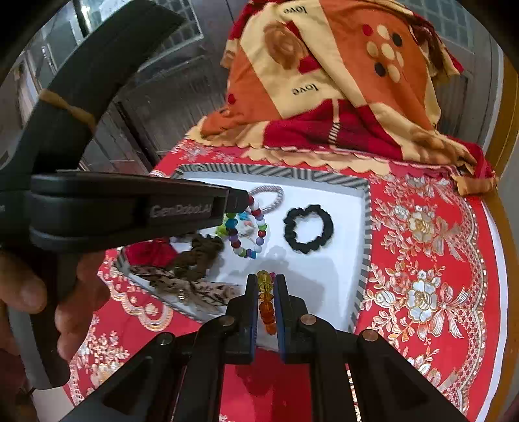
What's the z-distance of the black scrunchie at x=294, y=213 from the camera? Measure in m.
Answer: Roughly 0.256 m from the viewpoint.
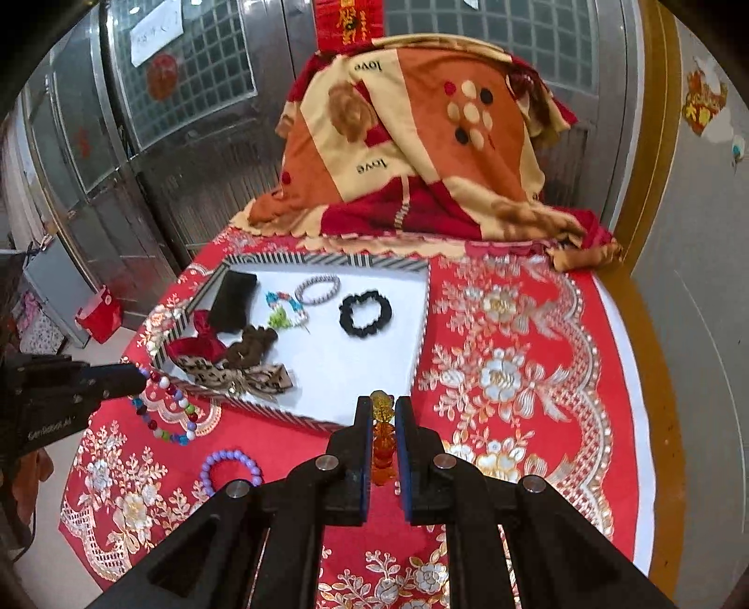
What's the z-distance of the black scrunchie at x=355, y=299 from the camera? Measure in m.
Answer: Roughly 0.358 m from the viewpoint.
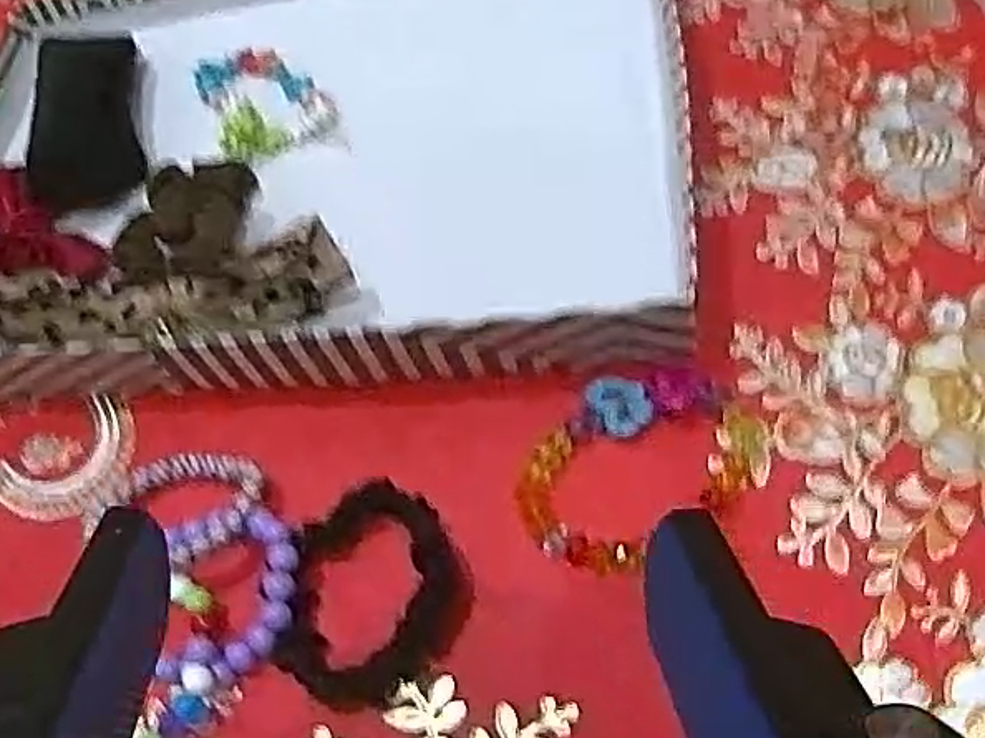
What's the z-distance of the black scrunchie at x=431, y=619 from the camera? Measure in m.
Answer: Roughly 0.290 m from the viewpoint.
